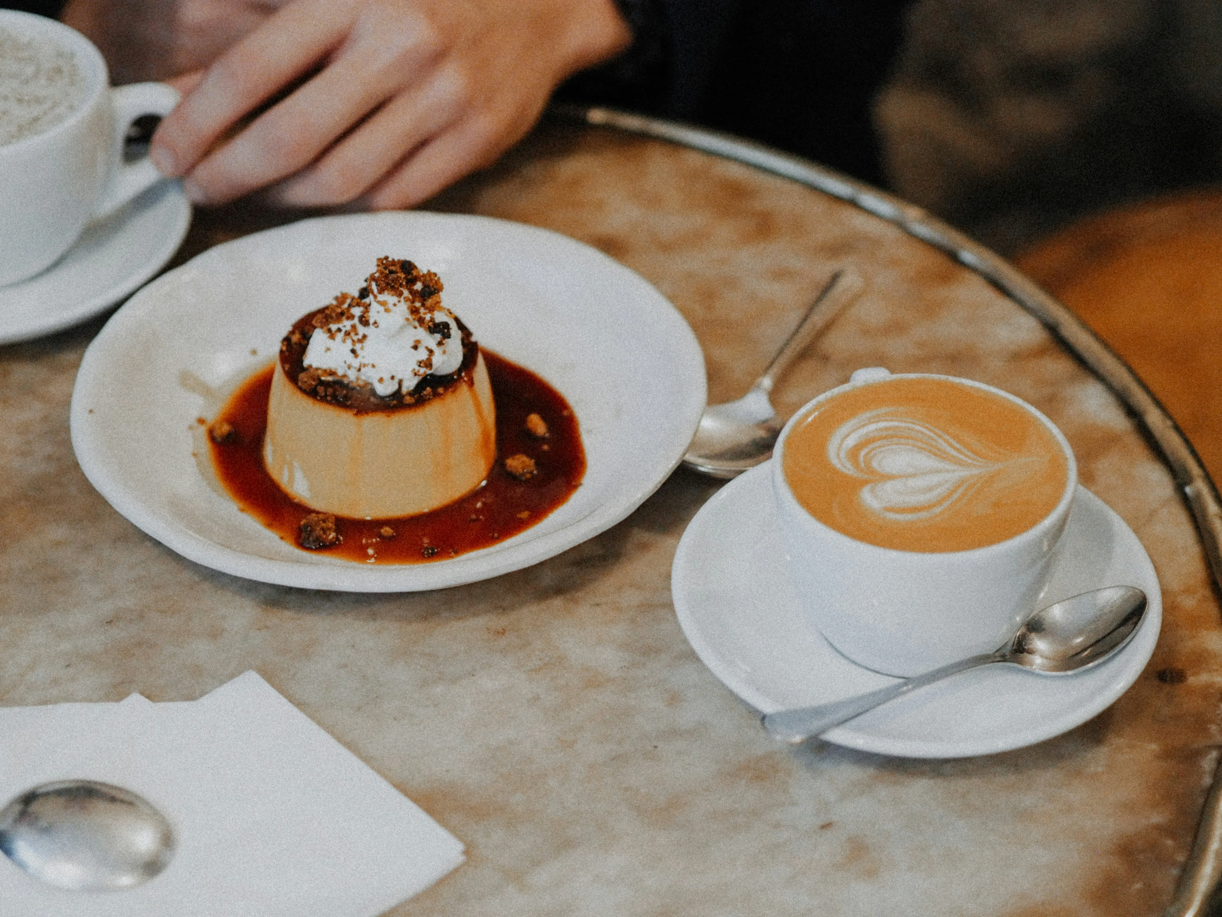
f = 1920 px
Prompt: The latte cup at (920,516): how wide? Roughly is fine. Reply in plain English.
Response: The width of the latte cup at (920,516) is 91 mm.

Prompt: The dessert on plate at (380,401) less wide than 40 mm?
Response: no

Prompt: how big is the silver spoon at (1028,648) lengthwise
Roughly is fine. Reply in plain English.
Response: End to end, the silver spoon at (1028,648) spans about 119 mm.

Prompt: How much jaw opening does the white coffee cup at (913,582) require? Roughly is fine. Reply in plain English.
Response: In reality, the white coffee cup at (913,582) is 88 mm wide.

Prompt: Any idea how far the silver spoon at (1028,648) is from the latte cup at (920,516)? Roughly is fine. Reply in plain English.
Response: The straight-line distance between the silver spoon at (1028,648) and the latte cup at (920,516) is 55 mm.

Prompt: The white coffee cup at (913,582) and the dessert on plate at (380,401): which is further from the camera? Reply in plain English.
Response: Between the white coffee cup at (913,582) and the dessert on plate at (380,401), the one lying at greater depth is the dessert on plate.

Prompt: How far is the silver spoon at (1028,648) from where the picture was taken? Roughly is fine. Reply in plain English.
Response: The camera is separated from the silver spoon at (1028,648) by 581 mm.

